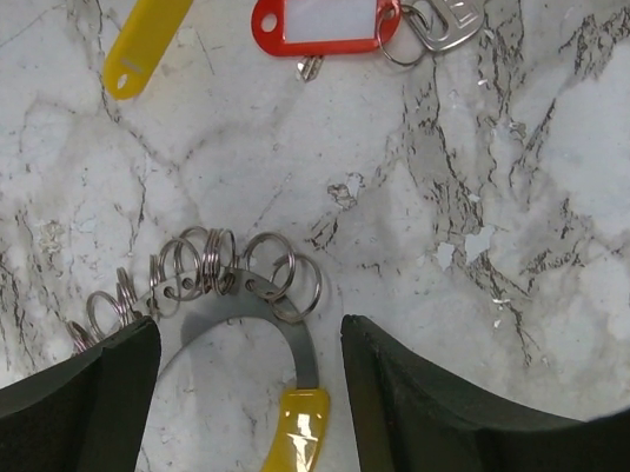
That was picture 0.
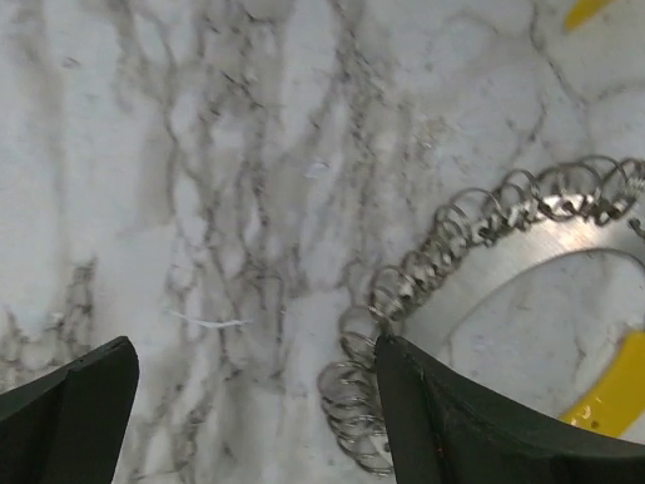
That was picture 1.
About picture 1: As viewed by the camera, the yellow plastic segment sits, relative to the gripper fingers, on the right.
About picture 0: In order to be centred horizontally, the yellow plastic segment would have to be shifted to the right.
